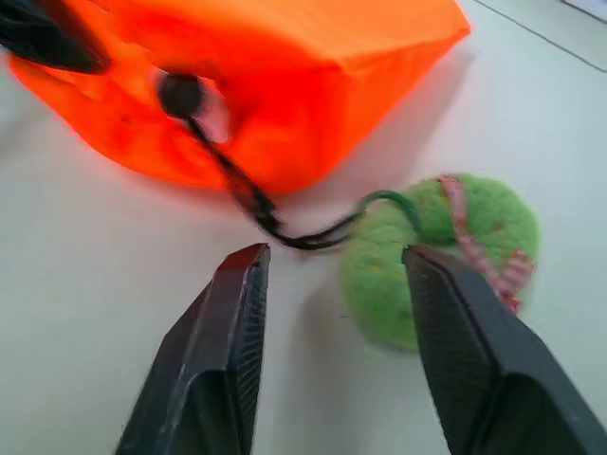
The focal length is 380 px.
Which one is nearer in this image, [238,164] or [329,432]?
[329,432]

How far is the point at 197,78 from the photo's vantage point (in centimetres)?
11.9

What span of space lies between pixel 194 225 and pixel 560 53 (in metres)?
0.247

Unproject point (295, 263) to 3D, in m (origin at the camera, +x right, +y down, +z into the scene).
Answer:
(-0.001, 0.012, 0.127)

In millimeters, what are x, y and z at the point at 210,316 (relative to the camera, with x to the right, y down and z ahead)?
(-16, 16, 67)

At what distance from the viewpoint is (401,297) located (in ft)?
0.357

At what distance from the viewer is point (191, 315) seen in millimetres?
68

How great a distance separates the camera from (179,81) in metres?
0.119

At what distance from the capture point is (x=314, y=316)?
0.115 metres

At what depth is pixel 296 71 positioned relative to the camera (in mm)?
109

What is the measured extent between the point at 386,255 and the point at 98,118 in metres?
0.115

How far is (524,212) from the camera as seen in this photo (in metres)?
0.130

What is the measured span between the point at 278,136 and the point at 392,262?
0.055 metres

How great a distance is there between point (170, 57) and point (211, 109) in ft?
0.065

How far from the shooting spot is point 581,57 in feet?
0.760

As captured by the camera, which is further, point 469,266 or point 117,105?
point 117,105

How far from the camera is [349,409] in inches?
3.71

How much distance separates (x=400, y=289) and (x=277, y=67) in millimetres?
74

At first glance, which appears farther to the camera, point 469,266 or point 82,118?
point 82,118

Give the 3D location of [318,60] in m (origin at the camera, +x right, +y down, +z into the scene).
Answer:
(0.006, -0.047, 0.105)

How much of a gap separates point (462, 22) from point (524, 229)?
132 mm
